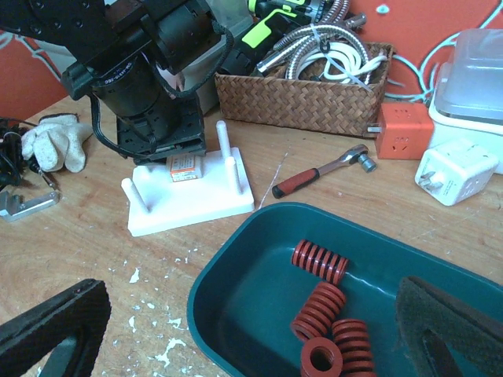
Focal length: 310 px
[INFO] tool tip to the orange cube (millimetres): 377
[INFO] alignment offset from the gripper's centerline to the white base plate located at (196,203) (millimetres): left 74; down 122
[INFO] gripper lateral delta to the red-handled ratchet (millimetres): right 93
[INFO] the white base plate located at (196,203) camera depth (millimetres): 392
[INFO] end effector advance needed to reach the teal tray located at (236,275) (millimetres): 161
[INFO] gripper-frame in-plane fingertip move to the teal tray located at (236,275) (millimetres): left 17; down 143
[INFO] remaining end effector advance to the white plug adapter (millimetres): 244
